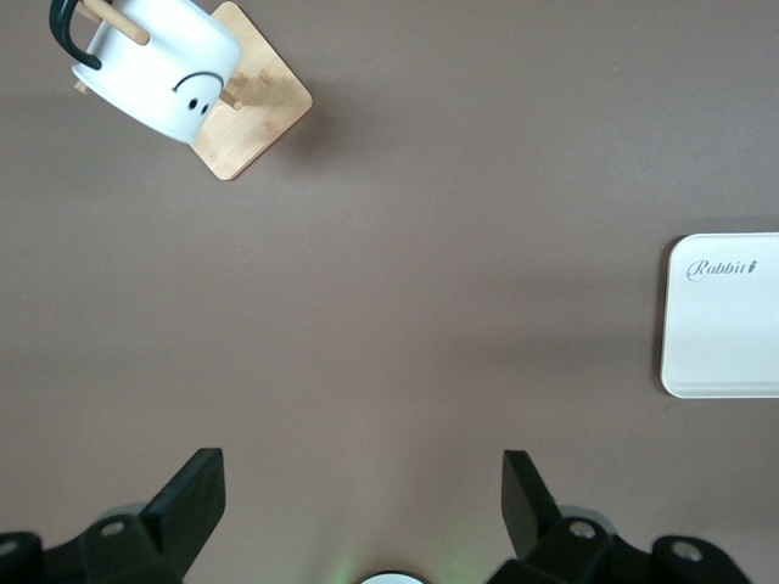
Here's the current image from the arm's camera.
lateral gap from the gripper to the white cup located at (x=166, y=82)	Left by 5.8 in.
remaining gripper advance to the white cup located at (x=166, y=82)	7.0 in.
in-hand camera vertical offset from the gripper axis to the white cup located at (x=166, y=82)	Up by 7.7 in.
